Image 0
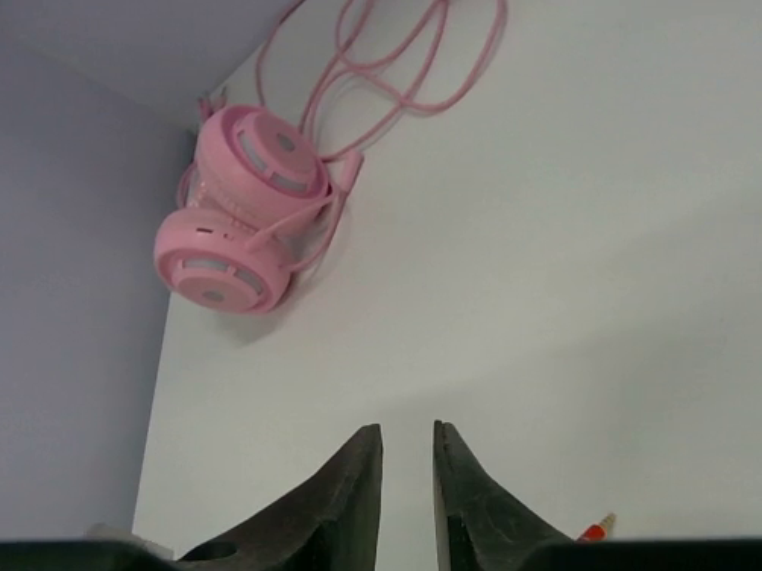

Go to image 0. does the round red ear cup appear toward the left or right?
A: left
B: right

A: left

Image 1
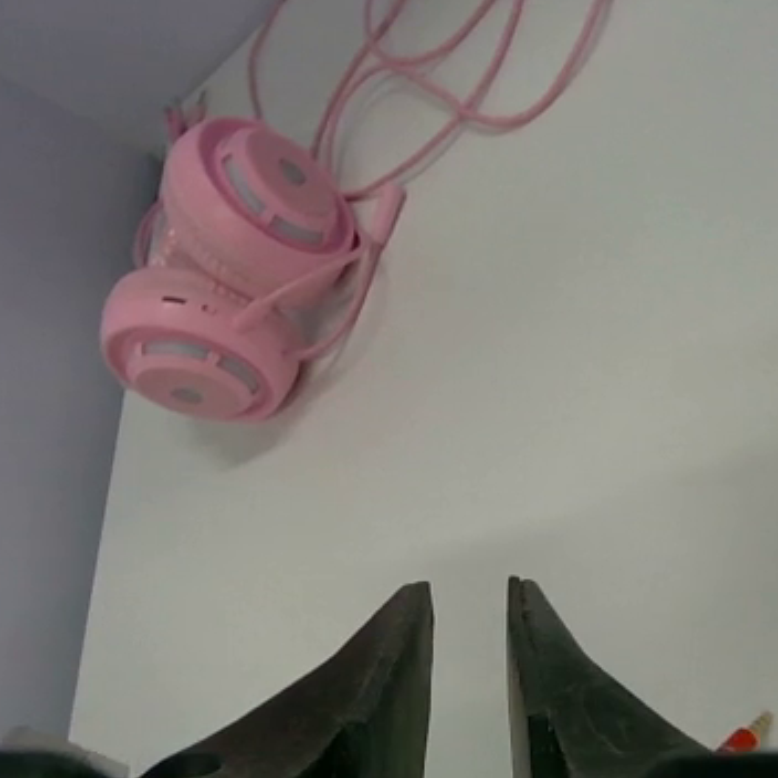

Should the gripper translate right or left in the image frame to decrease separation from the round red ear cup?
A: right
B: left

B: left

